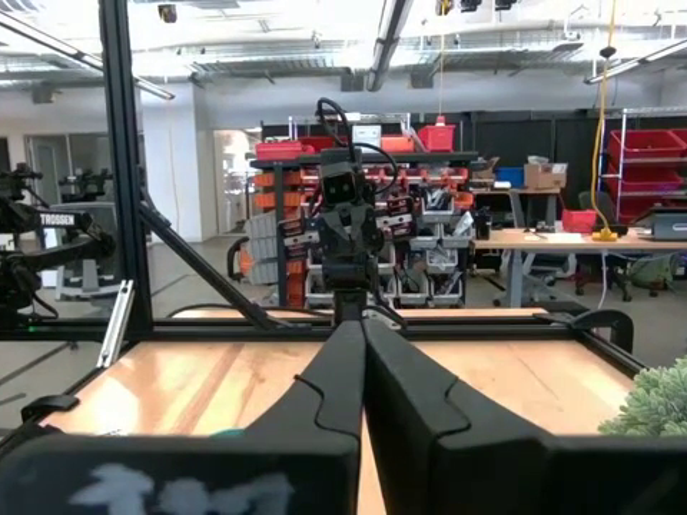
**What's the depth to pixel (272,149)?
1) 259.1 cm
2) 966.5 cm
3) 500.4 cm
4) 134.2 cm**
1) 259.1 cm

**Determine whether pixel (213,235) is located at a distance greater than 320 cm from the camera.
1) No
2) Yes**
2) Yes

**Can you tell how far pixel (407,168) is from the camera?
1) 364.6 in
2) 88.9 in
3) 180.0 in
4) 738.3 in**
2) 88.9 in

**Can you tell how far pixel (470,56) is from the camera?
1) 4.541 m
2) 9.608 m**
1) 4.541 m

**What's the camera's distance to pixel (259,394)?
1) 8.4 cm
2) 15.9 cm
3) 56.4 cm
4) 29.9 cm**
3) 56.4 cm

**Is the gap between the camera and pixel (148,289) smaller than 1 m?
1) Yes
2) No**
1) Yes

